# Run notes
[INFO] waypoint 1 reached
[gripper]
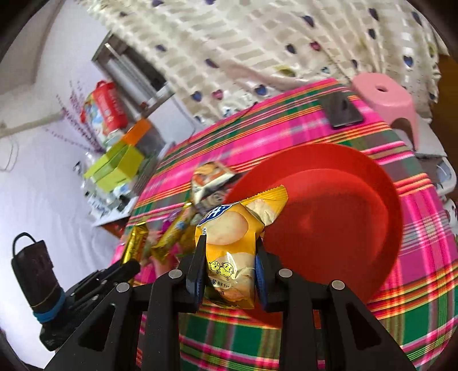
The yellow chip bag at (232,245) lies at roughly 9.8 centimeters from the camera.
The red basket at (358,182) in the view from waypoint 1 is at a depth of 18.4 centimeters.
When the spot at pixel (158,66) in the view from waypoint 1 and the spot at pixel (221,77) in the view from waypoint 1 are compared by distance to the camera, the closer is the spot at pixel (158,66) in the view from waypoint 1.
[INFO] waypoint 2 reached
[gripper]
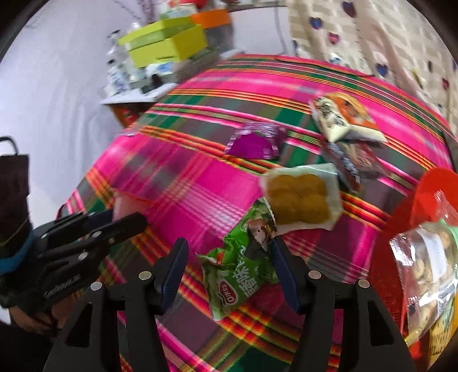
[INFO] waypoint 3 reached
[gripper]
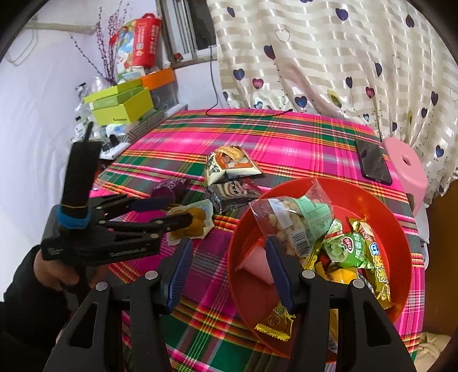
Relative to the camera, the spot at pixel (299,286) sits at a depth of 6.8 centimeters.
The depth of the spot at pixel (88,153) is 10.1 centimeters.
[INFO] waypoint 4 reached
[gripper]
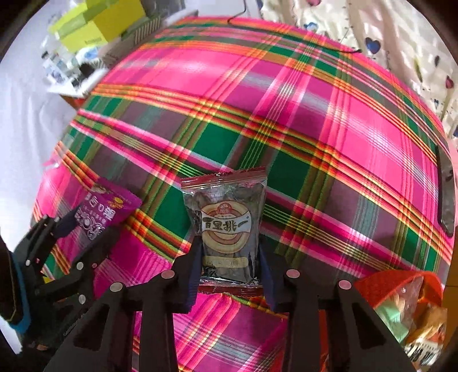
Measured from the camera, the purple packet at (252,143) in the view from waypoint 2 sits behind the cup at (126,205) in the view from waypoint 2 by 3.7 centimeters.
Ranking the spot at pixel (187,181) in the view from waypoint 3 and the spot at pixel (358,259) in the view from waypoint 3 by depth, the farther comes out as the spot at pixel (187,181) in the view from waypoint 3.
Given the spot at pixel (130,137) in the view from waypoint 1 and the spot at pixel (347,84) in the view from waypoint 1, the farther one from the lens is the spot at pixel (130,137) in the view from waypoint 1.
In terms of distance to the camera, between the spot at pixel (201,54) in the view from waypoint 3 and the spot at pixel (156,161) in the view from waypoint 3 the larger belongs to the spot at pixel (201,54) in the view from waypoint 3.
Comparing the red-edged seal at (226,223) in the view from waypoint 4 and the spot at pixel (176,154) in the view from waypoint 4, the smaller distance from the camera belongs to the red-edged seal at (226,223) in the view from waypoint 4.
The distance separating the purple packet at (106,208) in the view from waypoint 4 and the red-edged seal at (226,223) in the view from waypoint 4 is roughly 10.8 centimeters.
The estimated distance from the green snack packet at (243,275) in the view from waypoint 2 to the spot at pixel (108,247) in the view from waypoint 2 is 10.5 centimeters.
